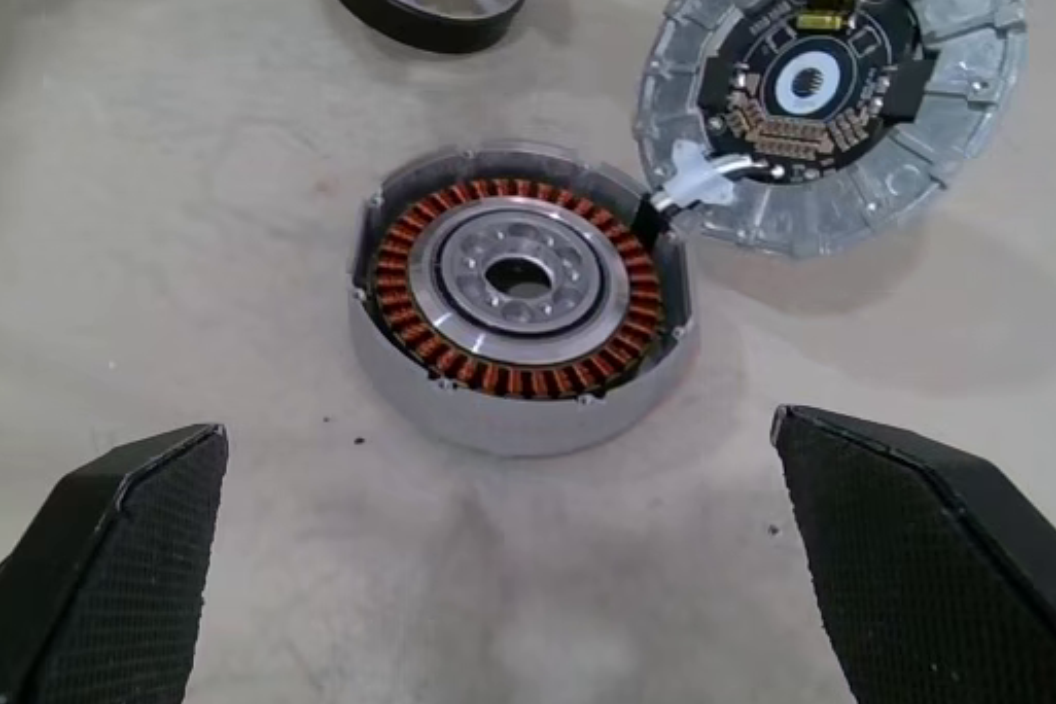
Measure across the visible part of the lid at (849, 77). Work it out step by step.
True size ≈ 8.9 cm
Endpoints: (645, 77), (1017, 77)
Apparent size = 1017 - 645 = 372 px
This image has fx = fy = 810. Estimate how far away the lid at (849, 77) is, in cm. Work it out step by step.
Distance = focal length * true size / apparent size = 810 * 8.9 / 372 = 19.4 cm
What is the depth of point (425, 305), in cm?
21.1
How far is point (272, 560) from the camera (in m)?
0.193
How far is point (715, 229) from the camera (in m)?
0.215
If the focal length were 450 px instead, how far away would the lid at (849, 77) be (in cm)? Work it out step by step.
Distance = focal length * true size / apparent size = 450 * 8.9 / 372 = 10.8 cm
